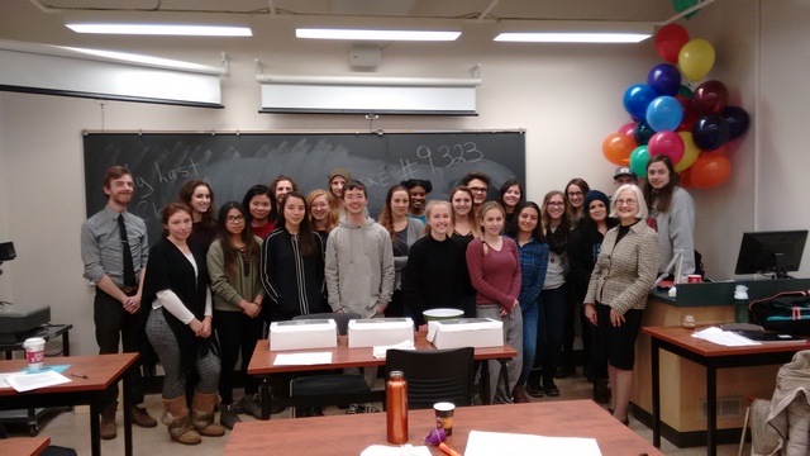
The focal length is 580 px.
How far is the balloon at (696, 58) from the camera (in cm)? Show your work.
Edges: (696, 38), (696, 82)
Actual size ≈ 32.6 cm
Size in the image = 82 - 38 = 44 px
Depth = focal length × actual size / size in the image = 580 × 32.6 / 44 = 429.7 cm
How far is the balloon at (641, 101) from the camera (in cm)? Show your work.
Edges: (648, 85), (630, 117)
Actual size ≈ 29.3 cm
Size in the image = √((648 - 630)² + (117 - 85)²) = 37 px
Depth = focal length × actual size / size in the image = 580 × 29.3 / 37 = 459.3 cm
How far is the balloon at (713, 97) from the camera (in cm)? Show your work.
Edges: (693, 97), (728, 97)
Actual size ≈ 27.2 cm
Size in the image = 728 - 693 = 35 px
Depth = focal length × actual size / size in the image = 580 × 27.2 / 35 = 450.7 cm
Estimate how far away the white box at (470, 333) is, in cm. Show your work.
Edges: (427, 334), (504, 332)
Actual size ≈ 39.4 cm
Size in the image = √((504 - 427)² + (334 - 332)²) = 77 px
Depth = focal length × actual size / size in the image = 580 × 39.4 / 77 = 296.8 cm
